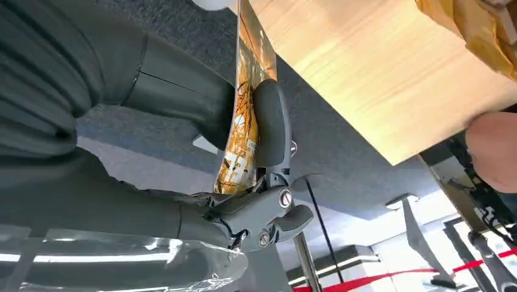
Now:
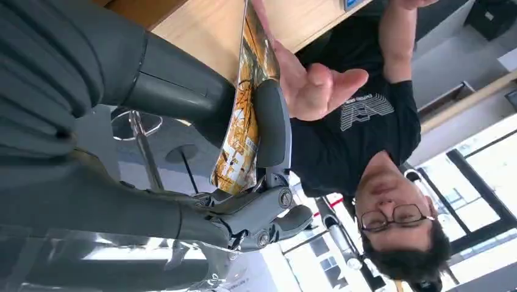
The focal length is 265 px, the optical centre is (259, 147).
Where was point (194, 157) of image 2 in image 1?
[319, 187]
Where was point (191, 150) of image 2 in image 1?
[316, 179]
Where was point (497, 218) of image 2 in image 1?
out of view
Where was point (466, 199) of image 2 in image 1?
out of view
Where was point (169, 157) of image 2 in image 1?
[294, 184]
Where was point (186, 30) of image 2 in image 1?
[466, 49]
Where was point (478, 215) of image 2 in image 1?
out of view
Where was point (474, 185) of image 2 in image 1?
out of view
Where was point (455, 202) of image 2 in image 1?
out of view
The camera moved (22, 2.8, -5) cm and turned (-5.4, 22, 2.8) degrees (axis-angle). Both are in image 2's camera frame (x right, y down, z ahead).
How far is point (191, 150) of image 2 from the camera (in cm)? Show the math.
Same point in image 1: (316, 179)
Lens distortion: small
Corrected for the turn = (316, 179) rotated by (5.4, -22, -2.8) degrees = (214, 153)
Parallax in x = 214 − 191 = 23 px
Pixels from centre = 214 − 259 = -45 px
Depth = (focal length × move right − pixels from centre × move ahead) ÷ parallax = (265 × 22 − (-45) × (-5)) ÷ 23 = (5830 − 225) ÷ 23 = 5605 ÷ 23 = 243.7 cm
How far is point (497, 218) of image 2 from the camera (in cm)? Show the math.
Same point in image 1: out of view, so can't triangulate
Estimated depth ≈ 370.2 cm
